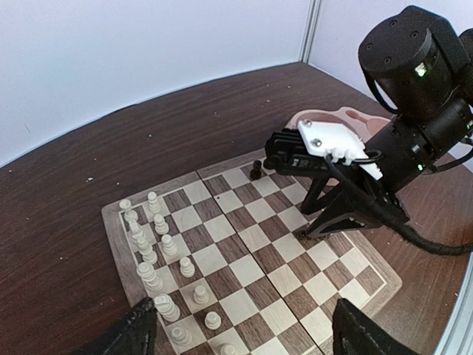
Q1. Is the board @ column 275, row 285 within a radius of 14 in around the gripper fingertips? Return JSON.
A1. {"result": true}

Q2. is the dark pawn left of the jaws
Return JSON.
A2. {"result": false}

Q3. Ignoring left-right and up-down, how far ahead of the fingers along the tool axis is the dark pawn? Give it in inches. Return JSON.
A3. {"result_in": 10.2}

